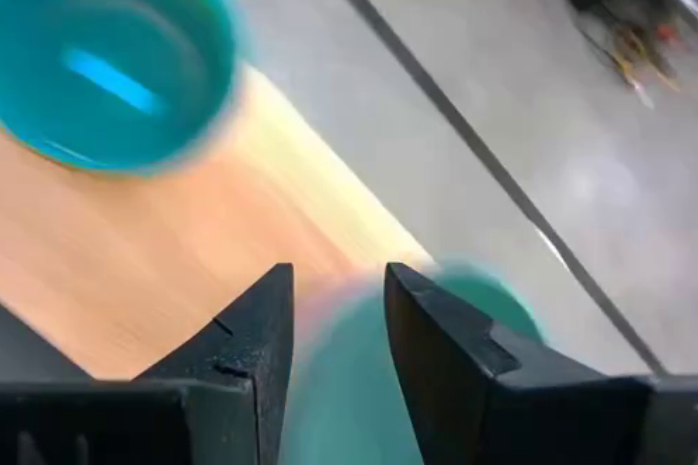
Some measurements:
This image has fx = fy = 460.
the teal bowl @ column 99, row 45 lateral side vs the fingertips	Left
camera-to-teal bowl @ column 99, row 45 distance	24.8 centimetres
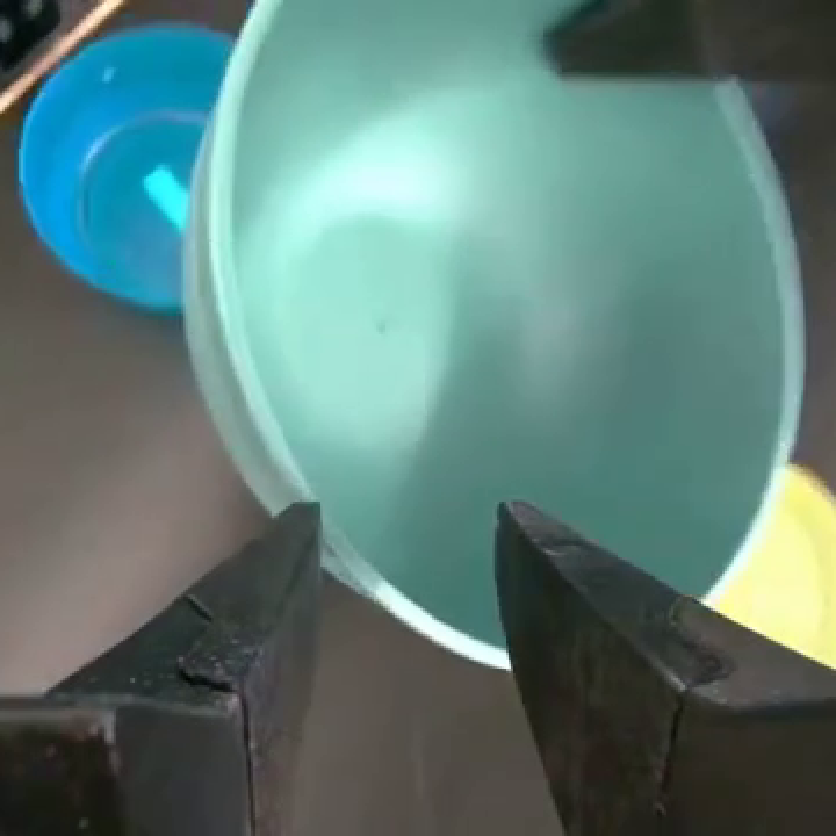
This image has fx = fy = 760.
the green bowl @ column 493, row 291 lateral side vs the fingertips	Right
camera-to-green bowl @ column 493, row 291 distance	20.4 centimetres
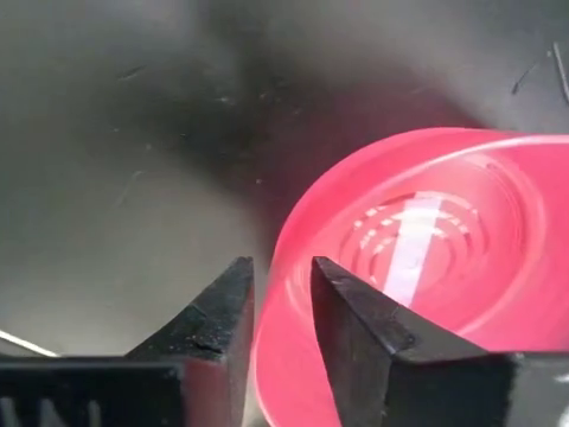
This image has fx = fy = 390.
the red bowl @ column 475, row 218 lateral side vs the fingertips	Right
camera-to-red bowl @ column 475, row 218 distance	12.3 centimetres
